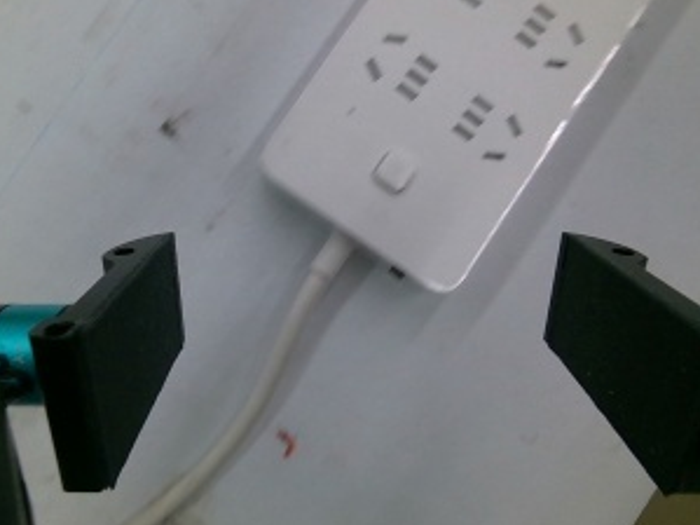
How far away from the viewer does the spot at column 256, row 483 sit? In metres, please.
0.208
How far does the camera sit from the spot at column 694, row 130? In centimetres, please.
22.8
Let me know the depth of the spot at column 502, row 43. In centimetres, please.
18.9
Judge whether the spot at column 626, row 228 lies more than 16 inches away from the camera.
No
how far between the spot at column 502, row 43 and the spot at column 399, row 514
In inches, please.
7.5
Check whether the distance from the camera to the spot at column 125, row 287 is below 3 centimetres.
No
